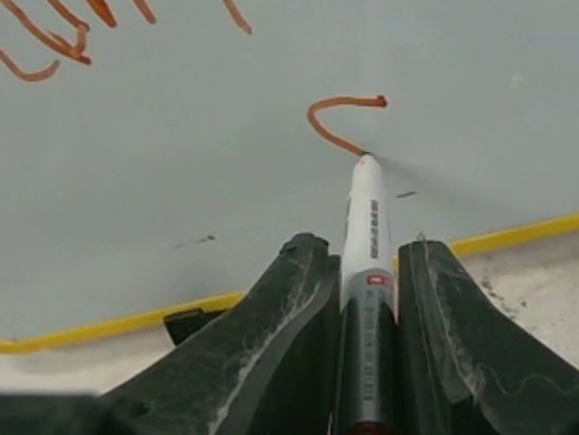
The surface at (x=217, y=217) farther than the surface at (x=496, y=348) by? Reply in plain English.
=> 16.6 cm, approximately.
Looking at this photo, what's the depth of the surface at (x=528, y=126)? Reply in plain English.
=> About 22.0 cm.
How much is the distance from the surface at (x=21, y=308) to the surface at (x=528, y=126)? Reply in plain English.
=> The distance is about 18.0 cm.
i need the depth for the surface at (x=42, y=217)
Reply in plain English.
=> About 26.5 cm.
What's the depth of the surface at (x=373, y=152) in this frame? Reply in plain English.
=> Approximately 23.2 cm.
